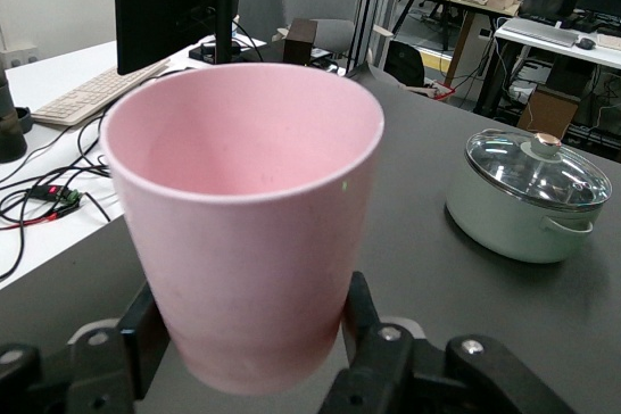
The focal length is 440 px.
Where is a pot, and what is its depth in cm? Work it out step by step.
Pixel: (528, 198)
Endpoints: (497, 251), (554, 137)
Apparent size = √((554 - 497)² + (251 - 137)²) = 127 px
Physical size ≈ 21.6 cm
Depth = focal length · physical size / apparent size = 440 · 21.6 / 127 = 74.8 cm
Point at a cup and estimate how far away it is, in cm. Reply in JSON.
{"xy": [242, 163], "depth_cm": 14.9}
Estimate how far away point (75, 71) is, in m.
1.22
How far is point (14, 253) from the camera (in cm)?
67.0
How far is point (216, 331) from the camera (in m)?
0.11
